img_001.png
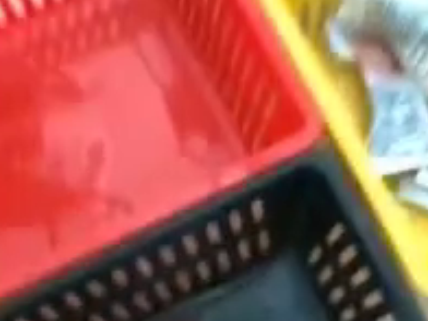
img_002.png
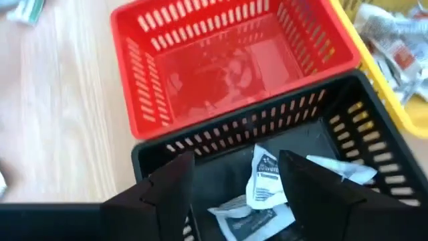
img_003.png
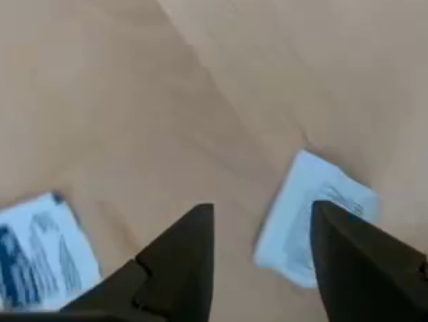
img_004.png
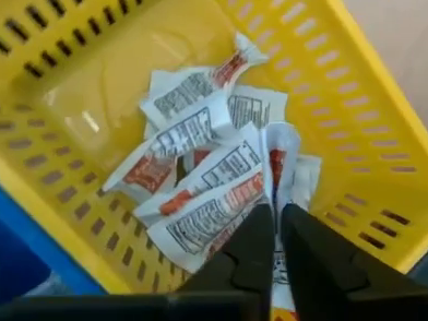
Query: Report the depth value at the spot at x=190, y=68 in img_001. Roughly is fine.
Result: Somewhere near 10 inches.
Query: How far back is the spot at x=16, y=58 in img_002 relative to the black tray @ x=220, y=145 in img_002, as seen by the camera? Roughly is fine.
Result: It's 3 inches deeper.
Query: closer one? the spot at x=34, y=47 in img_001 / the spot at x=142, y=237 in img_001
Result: That's the spot at x=142, y=237 in img_001.
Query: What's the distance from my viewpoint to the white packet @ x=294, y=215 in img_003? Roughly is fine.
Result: I'd estimate 7 inches.
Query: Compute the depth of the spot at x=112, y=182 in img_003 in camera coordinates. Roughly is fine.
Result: About 7 inches from the camera.
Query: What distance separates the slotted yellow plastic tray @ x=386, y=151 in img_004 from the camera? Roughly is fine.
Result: Close to 5 inches.
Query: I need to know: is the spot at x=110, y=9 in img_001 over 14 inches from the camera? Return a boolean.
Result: False
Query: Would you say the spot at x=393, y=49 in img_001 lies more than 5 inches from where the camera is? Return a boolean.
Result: True
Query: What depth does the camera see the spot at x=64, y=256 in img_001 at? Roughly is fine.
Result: 7 inches, roughly.
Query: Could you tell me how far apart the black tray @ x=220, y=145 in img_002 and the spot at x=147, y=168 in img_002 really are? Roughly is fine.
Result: Somewhere around 2 inches.
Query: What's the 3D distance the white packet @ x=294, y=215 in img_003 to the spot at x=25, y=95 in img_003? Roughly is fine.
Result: About 4 inches, straight-line.
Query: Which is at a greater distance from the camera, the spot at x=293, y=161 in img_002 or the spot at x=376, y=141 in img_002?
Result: The spot at x=376, y=141 in img_002, it's more distant.
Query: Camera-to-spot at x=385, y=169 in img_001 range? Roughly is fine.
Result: It's roughly 9 inches from the lens.
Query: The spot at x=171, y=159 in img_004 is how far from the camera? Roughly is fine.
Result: 6 inches, roughly.
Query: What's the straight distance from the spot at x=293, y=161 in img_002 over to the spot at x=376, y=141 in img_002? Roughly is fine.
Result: Estimated: 3 inches.
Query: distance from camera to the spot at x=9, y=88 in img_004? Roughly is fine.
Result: Roughly 5 inches.
